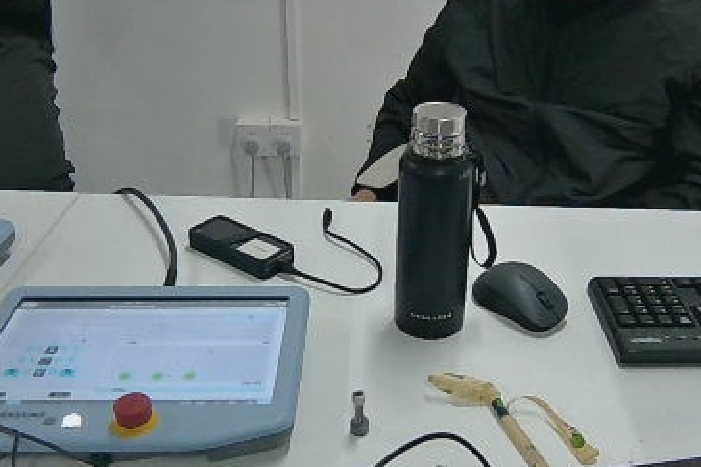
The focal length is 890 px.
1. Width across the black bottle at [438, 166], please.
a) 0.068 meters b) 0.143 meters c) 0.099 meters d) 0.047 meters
a) 0.068 meters
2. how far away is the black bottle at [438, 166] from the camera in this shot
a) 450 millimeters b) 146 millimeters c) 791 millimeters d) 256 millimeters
c) 791 millimeters
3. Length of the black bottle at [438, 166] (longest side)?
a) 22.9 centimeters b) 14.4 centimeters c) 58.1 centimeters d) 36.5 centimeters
a) 22.9 centimeters
